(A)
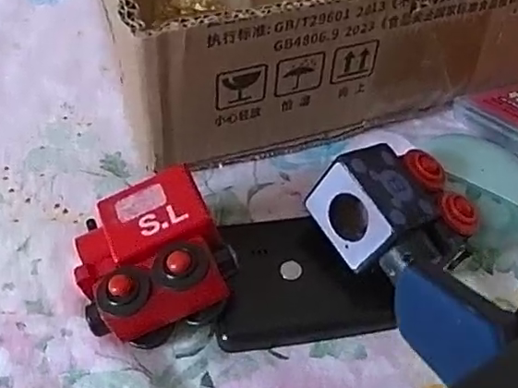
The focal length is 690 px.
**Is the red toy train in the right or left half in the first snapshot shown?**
left

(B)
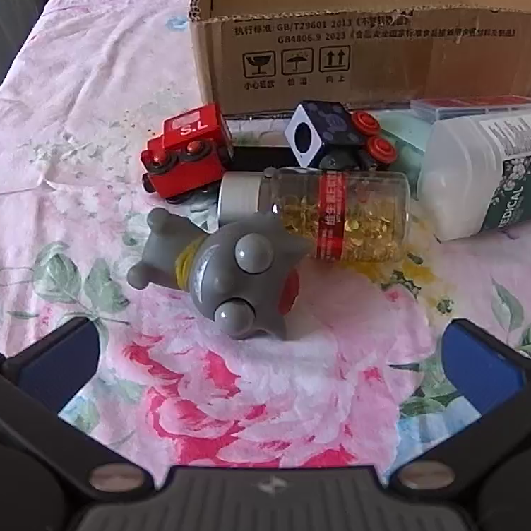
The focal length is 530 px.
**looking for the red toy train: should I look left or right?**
left

